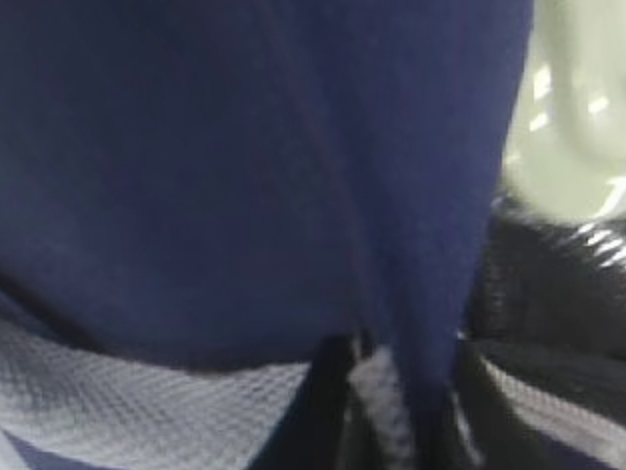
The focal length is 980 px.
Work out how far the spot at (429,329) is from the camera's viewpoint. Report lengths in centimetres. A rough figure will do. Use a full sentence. Seen from the camera, the spot at (429,329) lies at a depth of 10 cm.
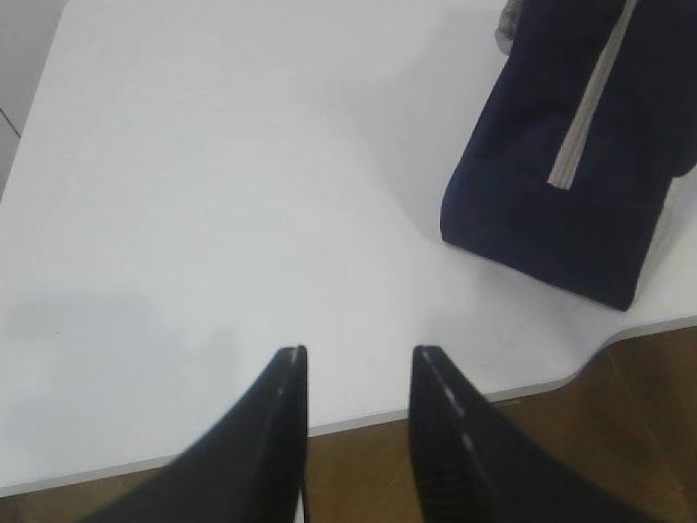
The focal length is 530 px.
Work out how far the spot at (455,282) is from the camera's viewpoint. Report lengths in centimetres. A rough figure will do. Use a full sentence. Seen from the camera, the spot at (455,282) lies at a depth of 39 cm.
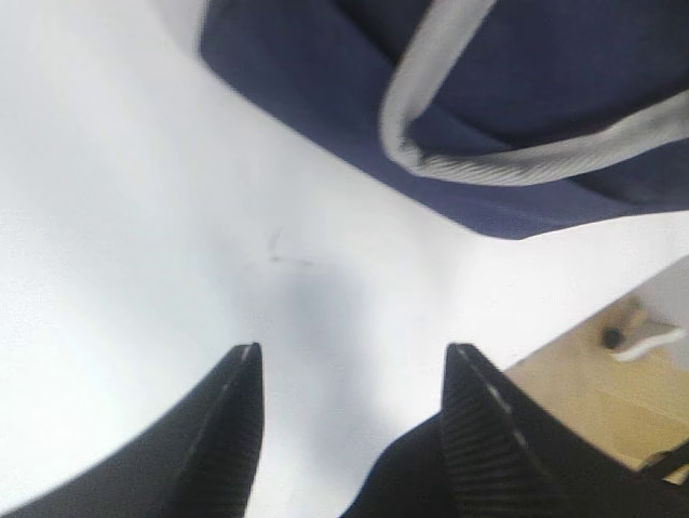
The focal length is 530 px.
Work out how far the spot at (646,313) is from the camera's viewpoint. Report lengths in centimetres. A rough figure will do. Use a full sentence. Seen from the camera, the spot at (646,313) lies at a depth of 139 cm.
